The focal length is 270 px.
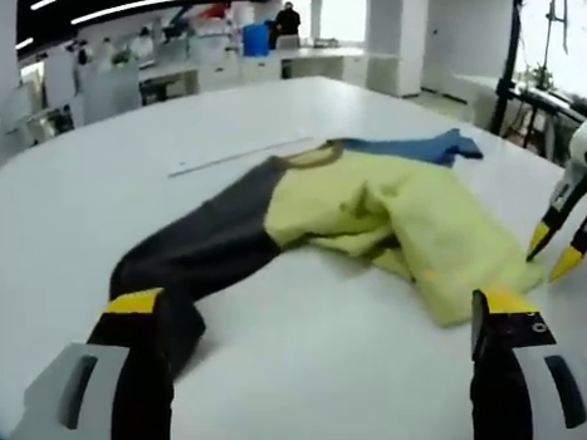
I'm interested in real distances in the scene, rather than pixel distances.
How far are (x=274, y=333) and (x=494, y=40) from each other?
5096 mm

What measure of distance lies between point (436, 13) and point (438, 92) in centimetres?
162.3

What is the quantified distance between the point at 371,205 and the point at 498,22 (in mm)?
5033

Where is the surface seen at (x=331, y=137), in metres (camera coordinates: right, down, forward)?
(0.073, -0.161, 0.502)

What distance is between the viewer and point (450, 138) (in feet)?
1.510

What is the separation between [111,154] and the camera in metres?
0.485

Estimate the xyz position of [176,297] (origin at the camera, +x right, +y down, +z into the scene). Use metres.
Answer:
(-0.091, 0.062, 0.188)

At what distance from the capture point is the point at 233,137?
20.29 inches

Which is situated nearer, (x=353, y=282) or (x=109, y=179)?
(x=353, y=282)

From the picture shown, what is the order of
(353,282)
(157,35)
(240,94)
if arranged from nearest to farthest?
(353,282) < (240,94) < (157,35)

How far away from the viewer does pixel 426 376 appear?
0.521 ft

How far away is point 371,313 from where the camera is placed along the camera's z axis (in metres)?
0.211

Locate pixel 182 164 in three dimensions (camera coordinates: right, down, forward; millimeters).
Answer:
(-195, -91, 430)

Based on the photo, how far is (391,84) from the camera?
11.658ft

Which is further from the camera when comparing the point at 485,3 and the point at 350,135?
the point at 485,3

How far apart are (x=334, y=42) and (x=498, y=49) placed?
2.936 meters

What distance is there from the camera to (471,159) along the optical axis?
430 millimetres

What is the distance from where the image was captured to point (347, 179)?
37.3cm

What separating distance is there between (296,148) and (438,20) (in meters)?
5.251

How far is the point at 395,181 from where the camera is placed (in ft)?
1.181

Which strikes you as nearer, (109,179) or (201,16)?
(109,179)

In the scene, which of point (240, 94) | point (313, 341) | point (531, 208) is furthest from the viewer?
point (240, 94)

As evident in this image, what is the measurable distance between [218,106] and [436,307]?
74.7cm
